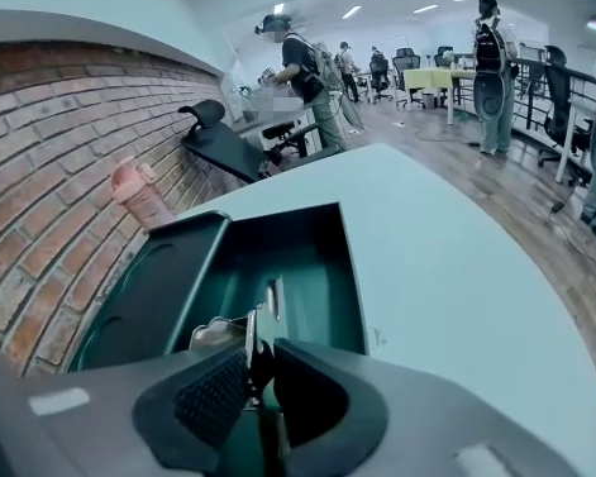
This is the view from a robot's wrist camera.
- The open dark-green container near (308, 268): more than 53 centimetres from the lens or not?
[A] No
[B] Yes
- A
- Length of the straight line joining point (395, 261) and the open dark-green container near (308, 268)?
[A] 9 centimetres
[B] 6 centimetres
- A
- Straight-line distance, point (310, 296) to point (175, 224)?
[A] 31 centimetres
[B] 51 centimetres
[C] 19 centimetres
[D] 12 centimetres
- C
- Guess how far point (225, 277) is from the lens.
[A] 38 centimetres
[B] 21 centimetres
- B
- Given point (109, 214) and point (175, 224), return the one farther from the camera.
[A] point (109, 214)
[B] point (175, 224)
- A
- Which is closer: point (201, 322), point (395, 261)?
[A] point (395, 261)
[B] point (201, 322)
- B
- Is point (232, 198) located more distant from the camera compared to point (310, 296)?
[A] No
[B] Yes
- B
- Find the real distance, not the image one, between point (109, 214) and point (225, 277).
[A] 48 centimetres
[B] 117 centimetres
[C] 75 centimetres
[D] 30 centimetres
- A
